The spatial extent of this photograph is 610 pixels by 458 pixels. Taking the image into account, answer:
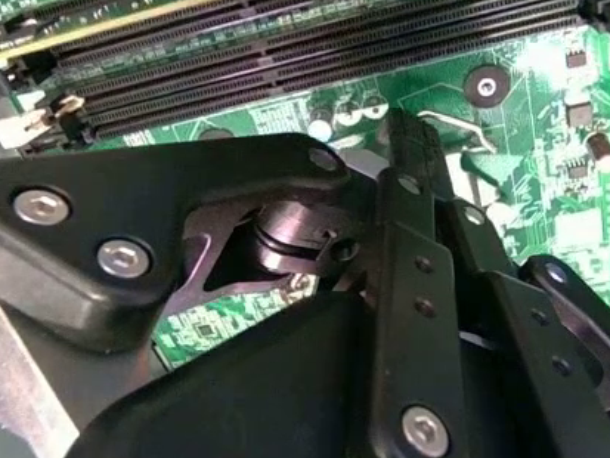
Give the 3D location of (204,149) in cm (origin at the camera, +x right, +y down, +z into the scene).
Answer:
(-1.7, -1.3, 10.0)

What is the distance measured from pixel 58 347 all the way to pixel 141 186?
0.02 meters

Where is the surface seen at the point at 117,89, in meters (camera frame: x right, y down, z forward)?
(-0.049, -0.037, 0.155)

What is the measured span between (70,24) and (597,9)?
11.1 cm

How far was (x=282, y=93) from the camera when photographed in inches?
5.95

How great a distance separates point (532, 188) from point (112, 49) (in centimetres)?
11.9

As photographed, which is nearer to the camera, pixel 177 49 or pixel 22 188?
pixel 22 188

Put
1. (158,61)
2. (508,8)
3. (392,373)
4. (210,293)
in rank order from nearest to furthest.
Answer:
(392,373)
(210,293)
(508,8)
(158,61)

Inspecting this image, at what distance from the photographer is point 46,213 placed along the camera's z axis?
0.07m

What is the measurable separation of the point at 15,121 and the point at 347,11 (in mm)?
86

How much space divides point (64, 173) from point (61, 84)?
0.285 ft

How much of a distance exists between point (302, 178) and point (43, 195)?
4.4 cm

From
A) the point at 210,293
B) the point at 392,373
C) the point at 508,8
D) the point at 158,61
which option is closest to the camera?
the point at 392,373

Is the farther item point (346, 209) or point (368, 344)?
point (346, 209)

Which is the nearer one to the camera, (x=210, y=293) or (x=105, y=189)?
(x=105, y=189)

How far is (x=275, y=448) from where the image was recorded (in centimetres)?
6.4

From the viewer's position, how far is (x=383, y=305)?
3.17 inches

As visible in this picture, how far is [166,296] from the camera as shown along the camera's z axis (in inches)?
2.94

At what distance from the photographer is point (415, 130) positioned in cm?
14.5

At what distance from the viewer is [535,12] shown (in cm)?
12.9

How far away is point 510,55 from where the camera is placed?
141 millimetres

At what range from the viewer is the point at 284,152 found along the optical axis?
4.31 inches

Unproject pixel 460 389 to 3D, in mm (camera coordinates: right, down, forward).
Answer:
(19, 19, 71)
